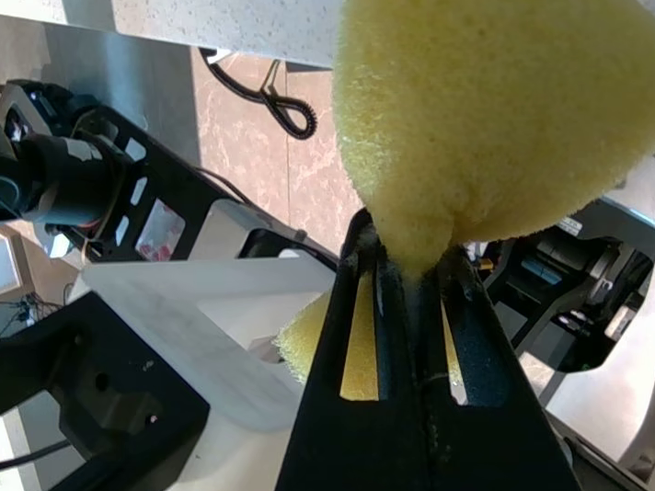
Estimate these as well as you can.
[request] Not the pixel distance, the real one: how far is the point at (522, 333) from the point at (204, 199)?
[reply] about 70.5cm
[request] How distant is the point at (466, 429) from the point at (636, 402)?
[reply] about 113.8cm
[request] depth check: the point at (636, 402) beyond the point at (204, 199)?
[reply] yes
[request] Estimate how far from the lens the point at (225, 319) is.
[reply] about 37.3cm
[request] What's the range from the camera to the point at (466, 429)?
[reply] about 8.2cm
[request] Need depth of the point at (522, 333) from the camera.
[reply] about 106.7cm
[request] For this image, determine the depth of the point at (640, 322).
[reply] about 99.4cm
